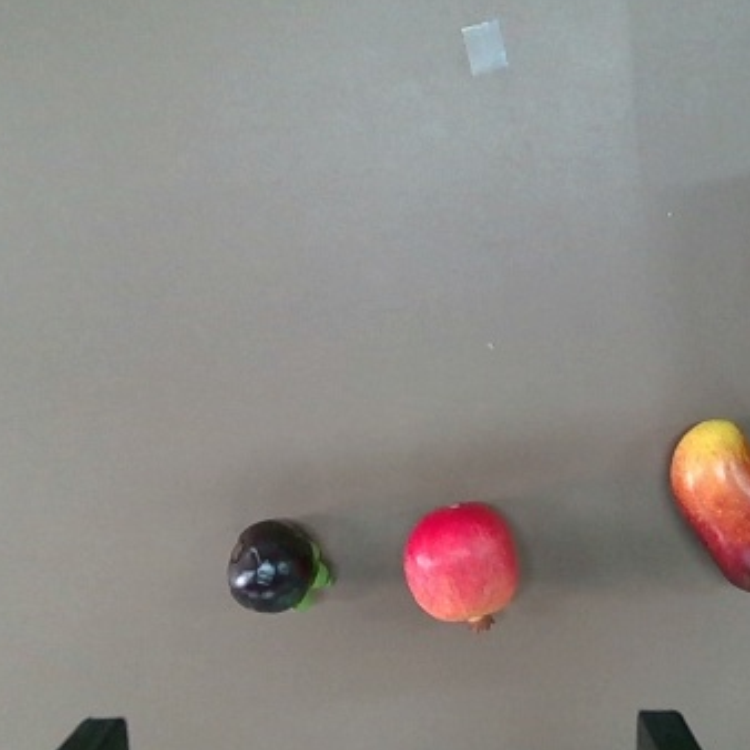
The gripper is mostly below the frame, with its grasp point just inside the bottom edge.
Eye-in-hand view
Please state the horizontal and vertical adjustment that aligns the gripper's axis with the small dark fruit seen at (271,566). 104 mm to the left, 79 mm down
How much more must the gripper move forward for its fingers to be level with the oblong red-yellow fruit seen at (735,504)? 378 mm
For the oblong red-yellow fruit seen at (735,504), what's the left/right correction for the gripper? 196 mm to the right
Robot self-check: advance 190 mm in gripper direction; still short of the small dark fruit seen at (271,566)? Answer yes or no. yes
